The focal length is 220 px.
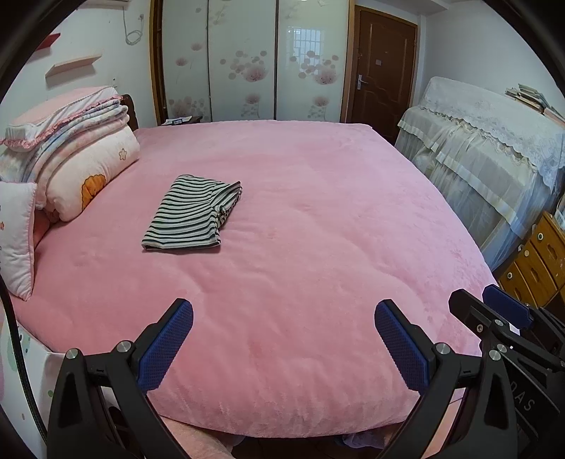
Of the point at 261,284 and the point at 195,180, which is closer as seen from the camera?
the point at 261,284

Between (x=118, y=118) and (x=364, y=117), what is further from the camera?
(x=364, y=117)

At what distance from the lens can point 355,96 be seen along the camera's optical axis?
227.9 centimetres

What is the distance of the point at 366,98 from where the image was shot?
2274 millimetres

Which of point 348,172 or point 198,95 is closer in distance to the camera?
point 348,172

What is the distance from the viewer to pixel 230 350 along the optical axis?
0.326 meters

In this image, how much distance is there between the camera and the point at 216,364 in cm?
30.5

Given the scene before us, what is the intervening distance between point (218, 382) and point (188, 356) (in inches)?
2.73

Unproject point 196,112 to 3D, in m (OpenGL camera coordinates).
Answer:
(-0.950, 1.412, -2.005)

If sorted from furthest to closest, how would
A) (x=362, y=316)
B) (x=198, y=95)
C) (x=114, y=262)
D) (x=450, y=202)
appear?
(x=198, y=95)
(x=450, y=202)
(x=114, y=262)
(x=362, y=316)

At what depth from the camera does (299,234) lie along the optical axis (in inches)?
20.66

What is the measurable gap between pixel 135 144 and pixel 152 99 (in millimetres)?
1518

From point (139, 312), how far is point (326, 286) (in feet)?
1.276

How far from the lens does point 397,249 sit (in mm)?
487

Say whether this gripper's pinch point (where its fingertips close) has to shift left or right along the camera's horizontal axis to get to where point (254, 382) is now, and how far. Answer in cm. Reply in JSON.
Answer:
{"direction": "left", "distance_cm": 4.3}

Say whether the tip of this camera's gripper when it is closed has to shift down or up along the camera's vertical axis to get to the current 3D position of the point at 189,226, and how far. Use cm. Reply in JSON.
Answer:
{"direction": "up", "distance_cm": 6.4}

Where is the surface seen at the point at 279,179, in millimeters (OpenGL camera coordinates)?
(-8, 204, -733)

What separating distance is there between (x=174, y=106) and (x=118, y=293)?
7.948 feet

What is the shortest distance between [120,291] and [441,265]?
0.786 m

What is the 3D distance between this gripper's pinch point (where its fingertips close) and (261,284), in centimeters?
29.8

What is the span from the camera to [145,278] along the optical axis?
1.378ft

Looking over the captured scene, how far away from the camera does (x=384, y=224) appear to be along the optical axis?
557 millimetres

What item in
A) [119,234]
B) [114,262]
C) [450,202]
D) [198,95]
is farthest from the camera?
[198,95]

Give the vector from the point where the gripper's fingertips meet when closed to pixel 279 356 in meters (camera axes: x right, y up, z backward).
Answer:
(-0.003, -0.159, -0.190)

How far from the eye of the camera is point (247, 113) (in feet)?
6.644

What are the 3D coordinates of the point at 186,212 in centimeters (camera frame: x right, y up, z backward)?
(-24.1, 6.7, -51.5)

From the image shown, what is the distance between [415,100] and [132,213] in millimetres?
3265
